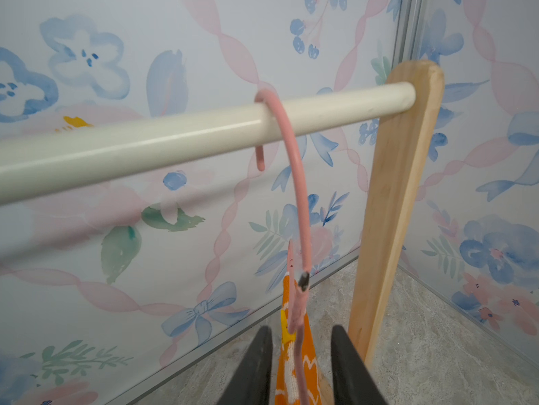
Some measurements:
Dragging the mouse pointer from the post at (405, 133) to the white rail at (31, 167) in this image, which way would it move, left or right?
Left.
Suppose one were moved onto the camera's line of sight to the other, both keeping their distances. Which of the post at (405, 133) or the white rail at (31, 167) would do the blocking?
The white rail.
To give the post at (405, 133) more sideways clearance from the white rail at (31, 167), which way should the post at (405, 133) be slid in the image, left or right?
Right.
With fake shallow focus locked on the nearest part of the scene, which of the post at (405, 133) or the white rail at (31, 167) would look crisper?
The white rail.
